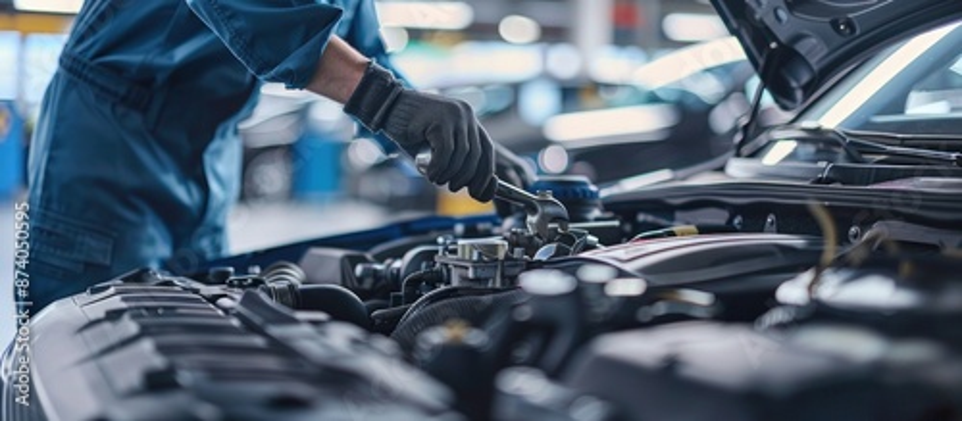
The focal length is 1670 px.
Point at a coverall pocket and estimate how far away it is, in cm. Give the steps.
Location: (68, 245)
Edge pixels: (31, 237), (112, 252)
Apparent size = √((112 − 31)² + (252 − 237)²) = 82 px
Actual size ≈ 11.2 cm
Depth = focal length × actual size / apparent size = 1670 × 11.2 / 82 = 228.1 cm
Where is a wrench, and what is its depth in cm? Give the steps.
Location: (528, 200)
Edge pixels: (418, 154), (566, 223)
Apparent size = √((566 − 418)² + (223 − 154)²) = 163 px
Actual size ≈ 19.6 cm
Depth = focal length × actual size / apparent size = 1670 × 19.6 / 163 = 200.8 cm
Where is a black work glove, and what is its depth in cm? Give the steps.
Location: (428, 131)
Edge pixels: (360, 81), (495, 181)
Apparent size = √((495 − 360)² + (181 − 81)²) = 168 px
Actual size ≈ 19.6 cm
Depth = focal length × actual size / apparent size = 1670 × 19.6 / 168 = 194.8 cm
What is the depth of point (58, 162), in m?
2.286
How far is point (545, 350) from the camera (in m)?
1.446
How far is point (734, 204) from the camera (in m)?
2.020
